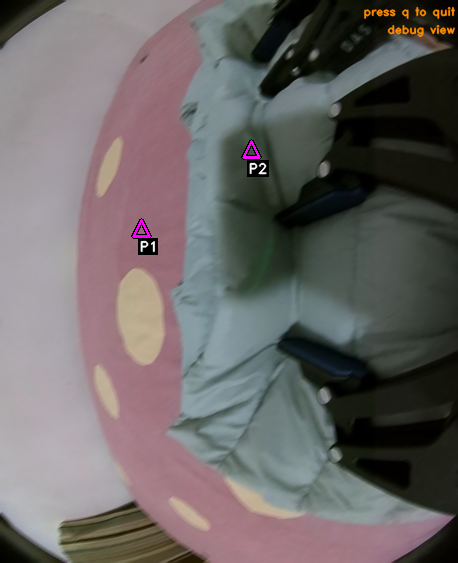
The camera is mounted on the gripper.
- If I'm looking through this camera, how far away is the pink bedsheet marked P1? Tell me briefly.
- 217 mm or so.
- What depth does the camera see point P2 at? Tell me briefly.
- Approximately 112 mm.
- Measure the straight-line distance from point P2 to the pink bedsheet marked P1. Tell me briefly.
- Roughly 152 mm.
